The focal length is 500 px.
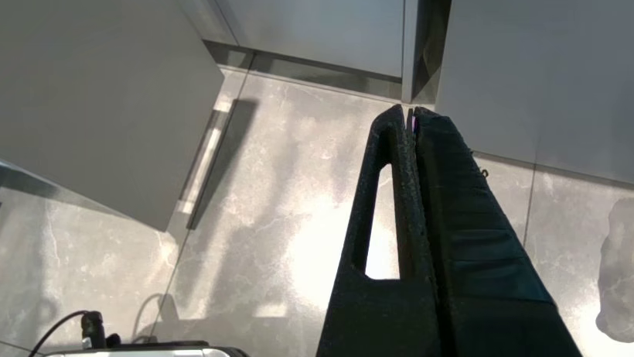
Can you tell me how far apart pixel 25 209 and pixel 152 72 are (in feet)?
1.484

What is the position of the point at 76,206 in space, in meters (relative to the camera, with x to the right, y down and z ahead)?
(-0.443, 0.049, 0.963)

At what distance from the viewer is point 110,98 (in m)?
0.641

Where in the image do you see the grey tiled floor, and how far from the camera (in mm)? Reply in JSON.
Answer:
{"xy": [261, 226], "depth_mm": 899}

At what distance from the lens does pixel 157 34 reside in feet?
2.279

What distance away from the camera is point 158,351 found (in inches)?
25.18

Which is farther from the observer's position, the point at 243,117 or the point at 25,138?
the point at 243,117

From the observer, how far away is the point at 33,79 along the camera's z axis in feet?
1.715

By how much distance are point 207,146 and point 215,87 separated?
11.9 cm

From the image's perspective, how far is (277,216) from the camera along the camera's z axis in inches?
35.41

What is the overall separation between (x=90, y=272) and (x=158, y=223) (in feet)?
0.609

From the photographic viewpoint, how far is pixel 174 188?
0.861 metres

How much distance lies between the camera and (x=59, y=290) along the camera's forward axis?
923mm

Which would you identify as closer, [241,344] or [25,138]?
[25,138]

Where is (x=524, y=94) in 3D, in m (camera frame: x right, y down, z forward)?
(0.277, -0.111, 0.631)

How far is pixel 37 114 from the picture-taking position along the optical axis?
53.9 cm

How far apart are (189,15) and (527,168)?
0.649 m

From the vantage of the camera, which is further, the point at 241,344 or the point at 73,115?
the point at 241,344
